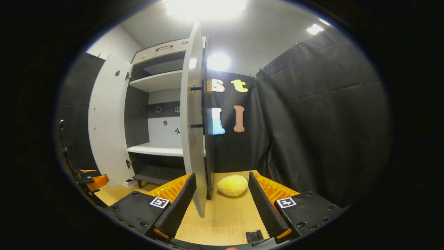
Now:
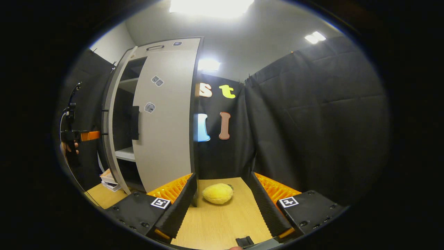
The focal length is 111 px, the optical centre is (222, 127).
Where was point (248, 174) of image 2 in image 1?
[263, 167]
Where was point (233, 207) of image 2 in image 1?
[247, 199]
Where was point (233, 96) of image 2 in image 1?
[246, 89]
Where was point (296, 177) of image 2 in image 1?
[312, 168]
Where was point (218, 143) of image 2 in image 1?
[233, 136]
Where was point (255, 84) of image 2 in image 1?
[266, 77]
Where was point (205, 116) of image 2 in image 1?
[219, 110]
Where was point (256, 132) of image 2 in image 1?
[271, 124]
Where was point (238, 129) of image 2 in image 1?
[252, 122]
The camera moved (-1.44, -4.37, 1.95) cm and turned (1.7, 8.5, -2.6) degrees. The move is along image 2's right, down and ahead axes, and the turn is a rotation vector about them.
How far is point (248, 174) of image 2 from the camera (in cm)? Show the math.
Match in image 1: (263, 167)
Lens distortion: too large to triangulate
Depth by eye ~ 117.0 cm
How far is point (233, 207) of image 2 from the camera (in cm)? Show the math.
Match in image 1: (247, 199)
Lens distortion: too large to triangulate
Depth by eye ~ 51.6 cm
